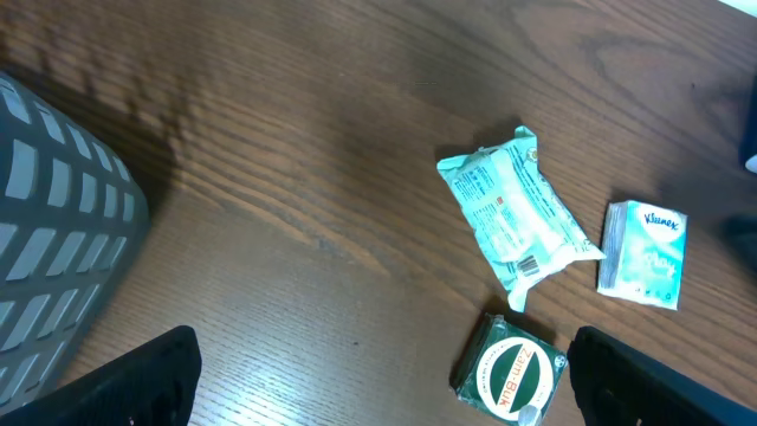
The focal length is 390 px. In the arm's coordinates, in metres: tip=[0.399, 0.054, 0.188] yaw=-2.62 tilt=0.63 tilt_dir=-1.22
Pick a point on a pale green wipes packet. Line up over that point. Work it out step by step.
Pale green wipes packet: pixel (532, 240)
Spot straight below the gripper: (348, 301)
Error right in the picture ≈ 0.128 m
Error up in the picture ≈ 0.044 m
Picture right, in the arm's axes = (cos(yaw), sin(yaw)) = (cos(-2.62), sin(-2.62)) = (-0.867, -0.498)
Picture up, in the arm's axes = (-sin(yaw), cos(yaw)) = (0.498, -0.867)
Move = error right × picture right + error up × picture up = 0.128 × (-0.867, -0.498) + 0.044 × (0.498, -0.867) = (-0.089, -0.102) m
New position = tip + move = (0.399, 0.054) + (-0.089, -0.102) = (0.310, -0.048) m
Length of the move = √((-0.089)² + (-0.102)²) = 0.135 m
Lined up before moving (within 0.02 m)? 0.135 ≥ 0.02, so no
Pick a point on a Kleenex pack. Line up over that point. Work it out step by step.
Kleenex pack: pixel (645, 228)
Spot straight below the gripper: (348, 301)
Error right in the picture ≈ 0.221 m
Error up in the picture ≈ 0.055 m
Picture right, in the arm's axes = (cos(yaw), sin(yaw)) = (cos(-2.62), sin(-2.62)) = (-0.867, -0.498)
Picture up, in the arm's axes = (-sin(yaw), cos(yaw)) = (0.498, -0.867)
Move = error right × picture right + error up × picture up = 0.221 × (-0.867, -0.498) + 0.055 × (0.498, -0.867) = (-0.164, -0.158) m
New position = tip + move = (0.399, 0.054) + (-0.164, -0.158) = (0.235, -0.104) m
Length of the move = √((-0.164)² + (-0.158)²) = 0.228 m
Lined up before moving (within 0.02 m)? 0.228 ≥ 0.02, so no
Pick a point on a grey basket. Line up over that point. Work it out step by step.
Grey basket: pixel (75, 219)
Spot straight below the gripper: (348, 301)
Error right in the picture ≈ -0.133 m
Error up in the picture ≈ 0.043 m
Picture right, in the arm's axes = (cos(yaw), sin(yaw)) = (cos(-2.62), sin(-2.62)) = (-0.867, -0.498)
Picture up, in the arm's axes = (-sin(yaw), cos(yaw)) = (0.498, -0.867)
Move = error right × picture right + error up × picture up = -0.133 × (-0.867, -0.498) + 0.043 × (0.498, -0.867) = (0.137, 0.029) m
New position = tip + move = (0.399, 0.054) + (0.137, 0.029) = (0.536, 0.083) m
Length of the move = √(0.137² + 0.029²) = 0.140 m
Lined up before moving (within 0.02 m)? 0.140 ≥ 0.02, so no
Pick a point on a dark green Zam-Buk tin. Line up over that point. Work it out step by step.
Dark green Zam-Buk tin: pixel (505, 379)
Spot straight below the gripper: (348, 301)
Error right in the picture ≈ 0.110 m
Error up in the picture ≈ -0.052 m
Picture right, in the arm's axes = (cos(yaw), sin(yaw)) = (cos(-2.62), sin(-2.62)) = (-0.867, -0.498)
Picture up, in the arm's axes = (-sin(yaw), cos(yaw)) = (0.498, -0.867)
Move = error right × picture right + error up × picture up = 0.110 × (-0.867, -0.498) + (-0.052) × (0.498, -0.867) = (-0.121, -0.010) m
New position = tip + move = (0.399, 0.054) + (-0.121, -0.010) = (0.278, 0.044) m
Length of the move = √((-0.121)² + (-0.010)²) = 0.121 m
Lined up before moving (within 0.02 m)? 0.121 ≥ 0.02, so no
